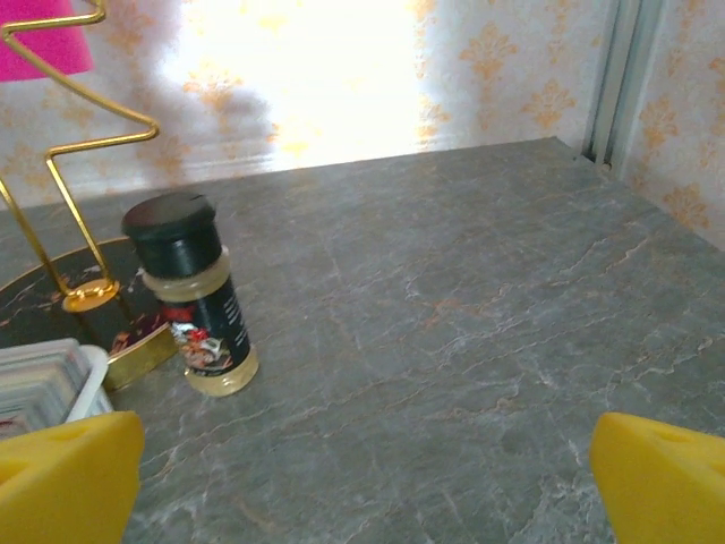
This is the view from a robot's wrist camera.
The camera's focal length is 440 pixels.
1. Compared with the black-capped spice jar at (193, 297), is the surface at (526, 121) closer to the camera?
no
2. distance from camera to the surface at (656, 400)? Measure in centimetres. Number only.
21.7
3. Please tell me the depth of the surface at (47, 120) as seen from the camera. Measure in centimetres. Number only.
45.2
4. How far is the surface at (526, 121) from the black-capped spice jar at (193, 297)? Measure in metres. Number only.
0.436
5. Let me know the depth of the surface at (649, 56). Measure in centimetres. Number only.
43.5
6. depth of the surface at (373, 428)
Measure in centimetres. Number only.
21.7
